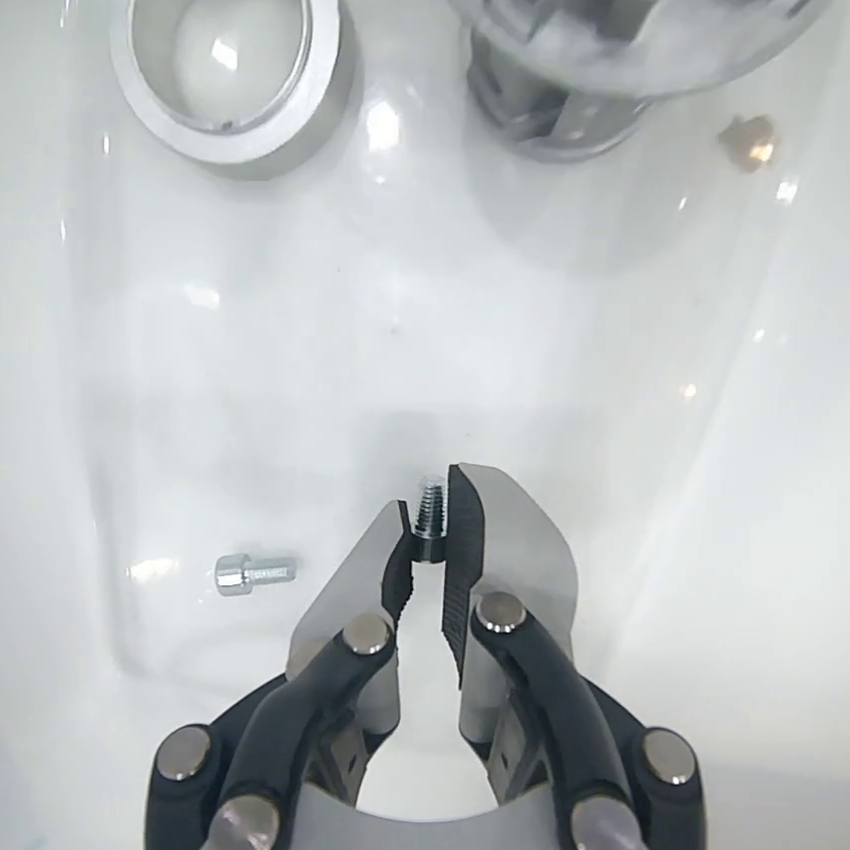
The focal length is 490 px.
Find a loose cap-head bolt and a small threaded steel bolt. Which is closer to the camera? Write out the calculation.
Loose cap-head bolt: at (252, 572), depth ≈ 15.1 cm
Small threaded steel bolt: at (426, 514), depth ≈ 11.8 cm
Compare the depths: 11.8 < 15.1
Answer: small threaded steel bolt
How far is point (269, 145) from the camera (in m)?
0.11
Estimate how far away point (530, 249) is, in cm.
11.9
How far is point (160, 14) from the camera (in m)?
0.10
